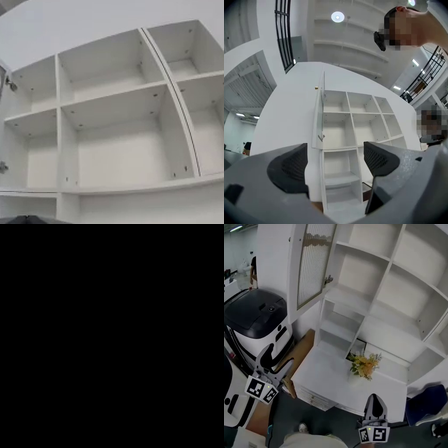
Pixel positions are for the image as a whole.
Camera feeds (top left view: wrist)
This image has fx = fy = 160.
Range to the spot at x=27, y=170, in centimeters? Digits only. 71.6
The spot at x=0, y=126 — depth, in centimeters? Digits only. 57.4
Compared with the spot at x=44, y=158, is the spot at x=104, y=10 closer to the camera? No.
What's the depth to the spot at x=110, y=56, in centimeters? Digits only. 85.4
What depth does the camera see the spot at x=122, y=130 at, in centimeters? Digits only. 78.7
Between the spot at x=110, y=56 and the spot at x=122, y=130, how far is it, in centimeters? Digits only. 37.2
Depth to the spot at x=121, y=23, please. Use centimeters. Digits only. 119.7
